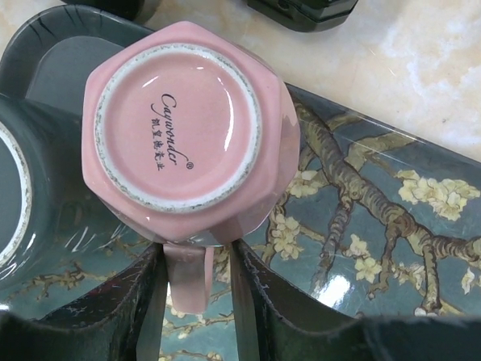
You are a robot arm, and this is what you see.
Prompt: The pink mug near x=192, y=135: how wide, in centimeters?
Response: 5.8 cm

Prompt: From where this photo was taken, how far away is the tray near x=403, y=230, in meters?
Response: 0.200 m

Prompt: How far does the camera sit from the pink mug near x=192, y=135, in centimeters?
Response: 9.4 cm

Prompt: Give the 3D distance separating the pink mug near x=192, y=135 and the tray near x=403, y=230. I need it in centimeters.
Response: 16.3 cm

